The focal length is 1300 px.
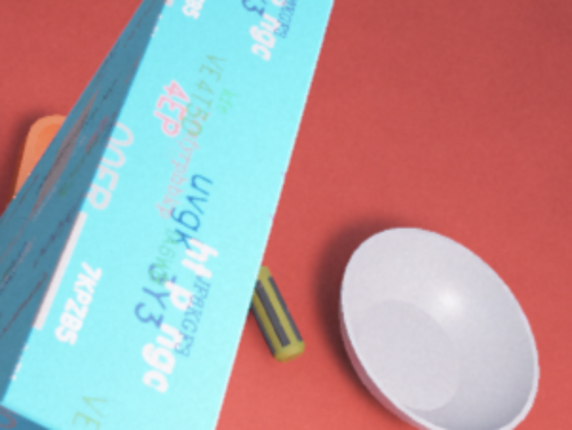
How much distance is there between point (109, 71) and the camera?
48.1 cm

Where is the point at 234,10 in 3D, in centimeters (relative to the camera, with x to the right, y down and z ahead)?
(-1.7, -6.9, 44.1)

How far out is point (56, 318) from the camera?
0.346 meters

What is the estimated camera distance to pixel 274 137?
0.419 meters

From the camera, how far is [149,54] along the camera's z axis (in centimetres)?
41.1

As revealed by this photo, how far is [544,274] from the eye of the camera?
878 mm

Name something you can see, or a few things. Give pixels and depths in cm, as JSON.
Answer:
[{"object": "bowl", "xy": [438, 335], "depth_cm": 79.9}]

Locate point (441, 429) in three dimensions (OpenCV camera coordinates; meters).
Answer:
(0.082, 0.114, 0.719)

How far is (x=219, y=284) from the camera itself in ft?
1.243

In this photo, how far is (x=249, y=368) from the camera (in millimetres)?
723

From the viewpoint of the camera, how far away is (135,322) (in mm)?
358
